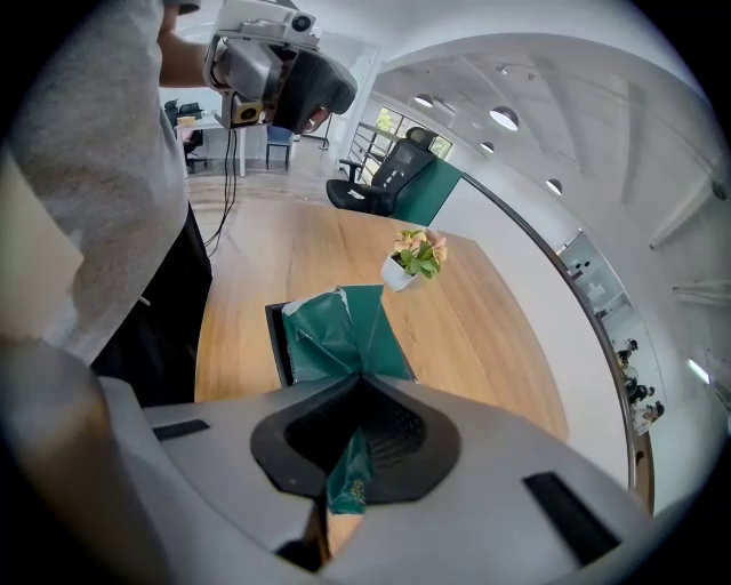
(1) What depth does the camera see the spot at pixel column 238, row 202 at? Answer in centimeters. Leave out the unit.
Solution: 152.1
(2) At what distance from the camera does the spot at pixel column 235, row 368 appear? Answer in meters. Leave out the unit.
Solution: 0.193
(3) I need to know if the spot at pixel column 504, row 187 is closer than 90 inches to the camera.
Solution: No
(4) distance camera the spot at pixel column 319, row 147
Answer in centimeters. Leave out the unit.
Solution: 368.2
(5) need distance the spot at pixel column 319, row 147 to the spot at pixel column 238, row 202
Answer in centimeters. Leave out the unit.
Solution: 350.3
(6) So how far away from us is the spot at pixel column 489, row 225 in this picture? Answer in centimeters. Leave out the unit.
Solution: 73.9
